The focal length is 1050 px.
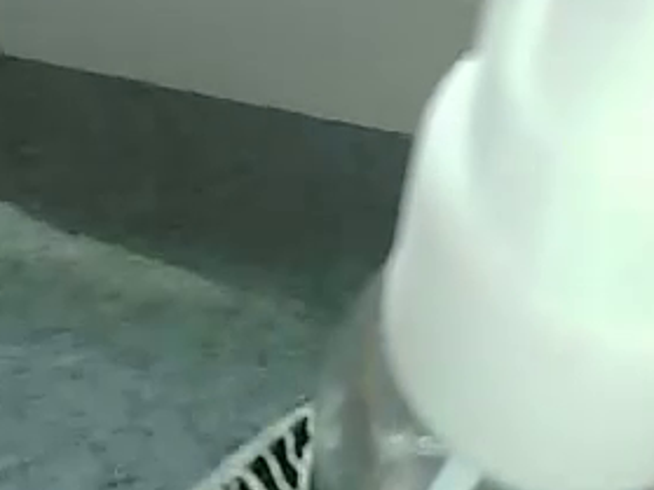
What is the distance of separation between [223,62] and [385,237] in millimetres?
120

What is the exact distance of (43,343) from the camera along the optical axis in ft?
1.222

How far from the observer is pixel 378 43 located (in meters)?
0.455

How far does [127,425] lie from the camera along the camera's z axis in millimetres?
347

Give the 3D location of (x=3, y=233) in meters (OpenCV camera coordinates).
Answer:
(-0.116, -0.005, 0.415)

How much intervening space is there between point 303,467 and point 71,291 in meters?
0.298

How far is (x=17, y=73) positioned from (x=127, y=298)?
0.157 meters

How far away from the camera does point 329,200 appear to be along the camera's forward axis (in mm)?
440

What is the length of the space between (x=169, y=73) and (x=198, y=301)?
5.68 inches

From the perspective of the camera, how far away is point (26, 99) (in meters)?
0.482

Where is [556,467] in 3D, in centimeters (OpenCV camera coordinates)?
(2.0, 2.0, 9.2)

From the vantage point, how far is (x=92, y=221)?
422 millimetres

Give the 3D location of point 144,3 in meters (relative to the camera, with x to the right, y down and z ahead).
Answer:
(-0.077, -0.104, 0.475)

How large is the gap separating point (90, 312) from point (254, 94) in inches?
5.74

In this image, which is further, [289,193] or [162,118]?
[162,118]

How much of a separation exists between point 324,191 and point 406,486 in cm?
34.4

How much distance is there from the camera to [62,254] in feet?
1.334

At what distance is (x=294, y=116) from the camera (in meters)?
0.484

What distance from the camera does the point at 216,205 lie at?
1.421ft
